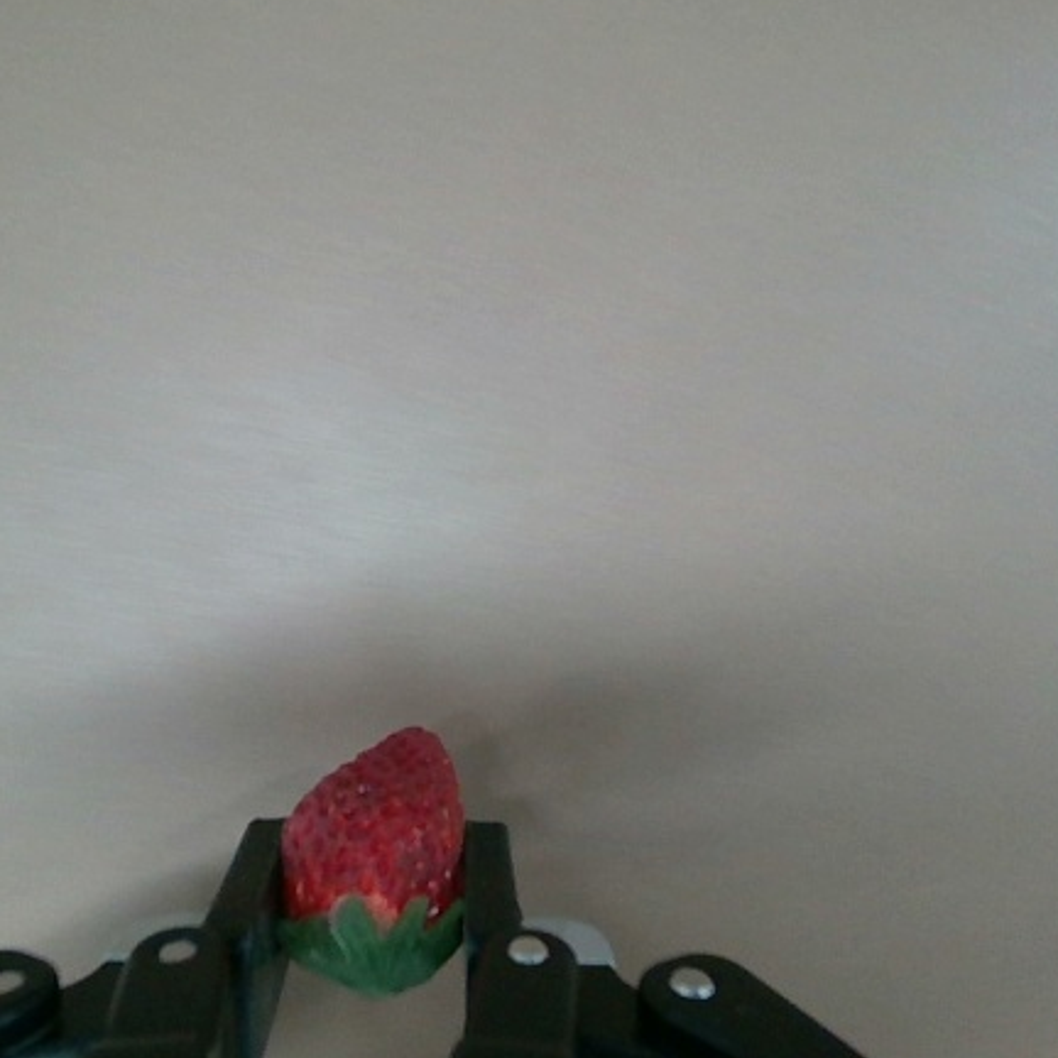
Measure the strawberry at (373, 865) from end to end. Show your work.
Actual size ≈ 3.6 cm
Edge pixels: (373, 748), (373, 993)
Size in pixels = 993 - 748 = 245 px
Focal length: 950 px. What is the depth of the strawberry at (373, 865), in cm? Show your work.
Distance from the camera = focal length * actual size / size in pixels = 950 * 3.6 / 245 = 14.0 cm
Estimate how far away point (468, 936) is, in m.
0.125
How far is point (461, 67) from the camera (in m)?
0.188
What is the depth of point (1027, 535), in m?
0.185
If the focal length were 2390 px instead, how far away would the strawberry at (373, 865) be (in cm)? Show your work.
Distance from the camera = focal length * actual size / size in pixels = 2390 * 3.6 / 245 = 35.1 cm
